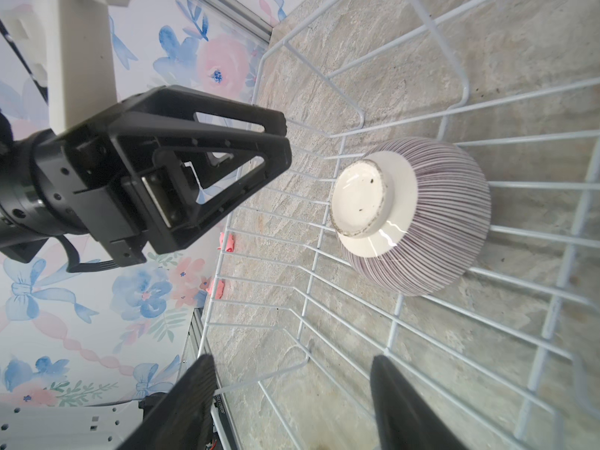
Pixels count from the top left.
The distance from the camera to the surface at (53, 171) is 10.2 cm.
The distance between the lens and the surface at (505, 254) is 17.0 cm.
Looking through the camera, the surface at (237, 150) is about 12.4 cm away.
Taking depth into account, the surface at (53, 270) and the surface at (50, 19) are 63.0 cm apart.
Between the surface at (53, 270) and the surface at (355, 230), the one that lies farther from the camera is the surface at (53, 270).
The actual distance between the surface at (591, 320) and the surface at (237, 150) is close to 20.0 cm.
The surface at (355, 230) and the surface at (505, 254) sit about 9.9 cm from each other.
